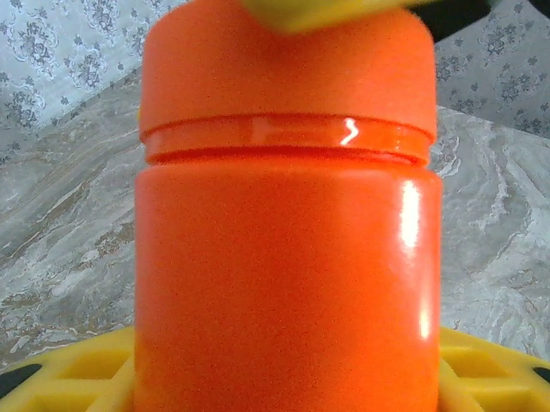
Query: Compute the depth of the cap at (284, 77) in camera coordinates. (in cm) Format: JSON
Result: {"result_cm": 4.7}
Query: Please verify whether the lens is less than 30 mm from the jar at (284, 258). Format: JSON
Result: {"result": false}
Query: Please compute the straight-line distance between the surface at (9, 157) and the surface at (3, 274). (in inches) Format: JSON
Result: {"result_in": 7.4}
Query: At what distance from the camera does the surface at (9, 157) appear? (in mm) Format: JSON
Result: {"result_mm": 436}
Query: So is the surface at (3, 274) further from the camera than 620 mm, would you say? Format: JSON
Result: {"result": false}
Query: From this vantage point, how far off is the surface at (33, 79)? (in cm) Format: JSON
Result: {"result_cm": 43.7}
